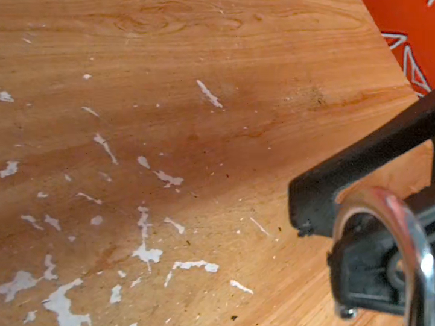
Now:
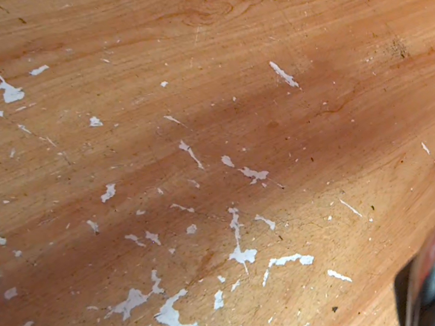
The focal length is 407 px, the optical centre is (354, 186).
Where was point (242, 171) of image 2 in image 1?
[157, 174]
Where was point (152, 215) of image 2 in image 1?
[55, 200]
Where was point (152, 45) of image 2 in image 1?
[80, 38]
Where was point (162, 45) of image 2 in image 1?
[91, 40]
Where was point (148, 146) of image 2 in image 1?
[61, 132]
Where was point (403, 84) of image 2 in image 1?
[317, 126]
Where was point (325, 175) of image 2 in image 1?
[238, 192]
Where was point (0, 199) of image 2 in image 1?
out of view
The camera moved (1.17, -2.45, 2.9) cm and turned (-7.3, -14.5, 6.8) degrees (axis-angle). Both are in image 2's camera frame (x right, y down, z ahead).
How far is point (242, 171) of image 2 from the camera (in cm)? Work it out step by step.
Match in image 1: (157, 174)
Lens distortion: small
Without the rotation = (157, 174) rotated by (7.3, 14.5, -6.8) degrees = (268, 141)
Shift in y = 141 - 171 = -30 px
Pixels from centre = 141 - 186 = -45 px
Depth = (focal length * move down - pixels from centre * move ahead) / shift = (407 * (-2.45) - (-45) * 2.9) / (-30) = (-997.15 - (-130.5)) / (-30) = -866.65 / (-30) = 28.9 cm
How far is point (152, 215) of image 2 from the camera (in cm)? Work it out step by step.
Match in image 1: (55, 200)
Lens distortion: small
Without the rotation = (55, 200) rotated by (7.3, 14.5, -6.8) degrees = (192, 175)
Shift in x = 192 - 152 = 40 px
Pixels from centre = 192 - 354 = -162 px
Depth = (focal length * move right - pixels from centre * move ahead) / shift = (407 * 1.17 - (-162) * 2.9) / 40 = (476.19 - (-469.8)) / 40 = 945.99 / 40 = 23.6 cm
